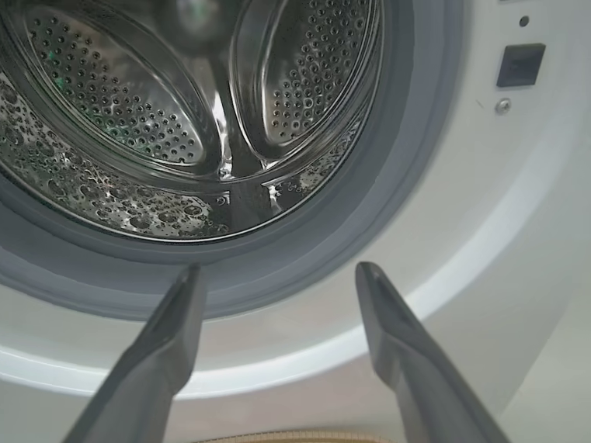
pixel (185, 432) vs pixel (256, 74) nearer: pixel (185, 432)
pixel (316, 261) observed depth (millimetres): 280
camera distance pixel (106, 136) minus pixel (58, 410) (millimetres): 247
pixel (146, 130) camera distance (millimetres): 569
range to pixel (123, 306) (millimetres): 289
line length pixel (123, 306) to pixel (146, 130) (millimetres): 360
